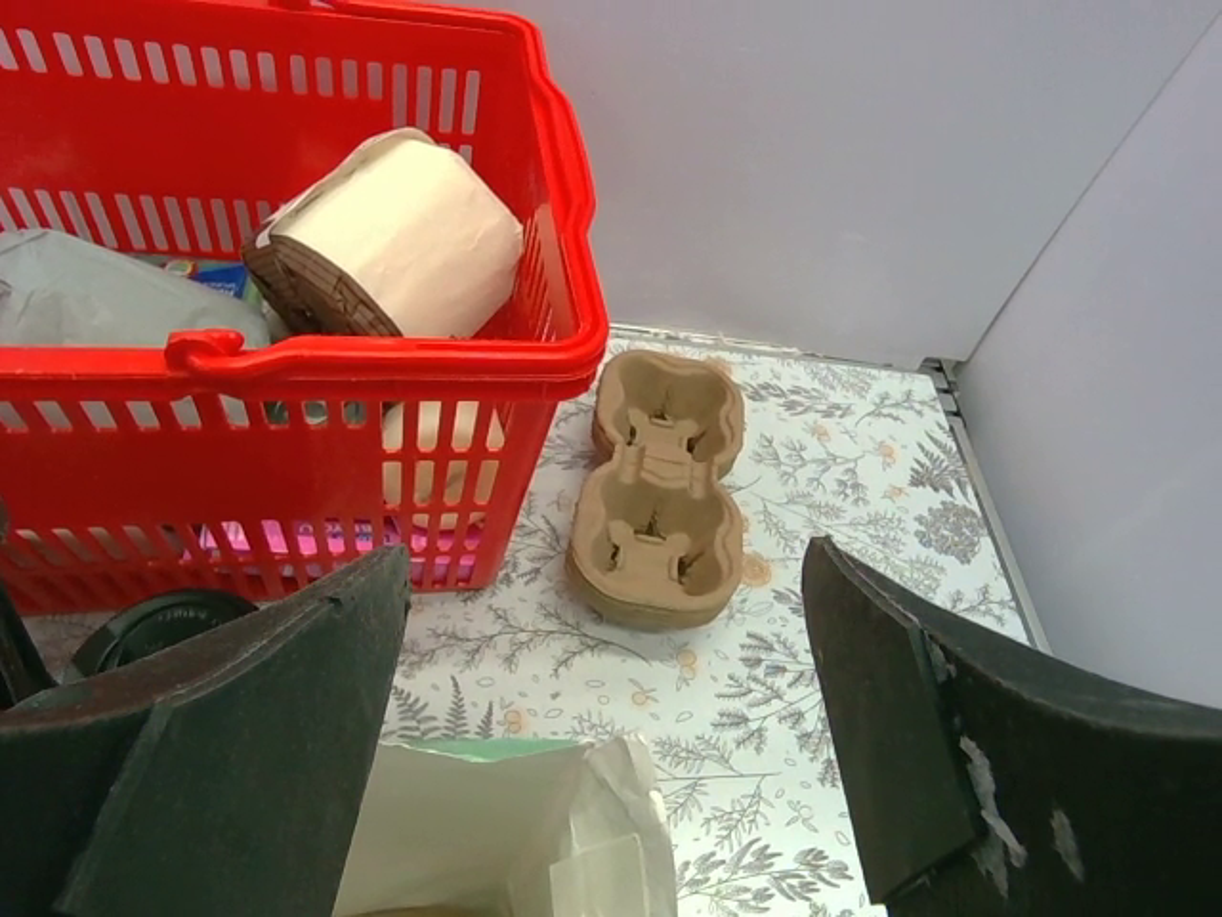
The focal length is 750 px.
The span of the pulp cup tray from edge to edge is 0.099 meters.
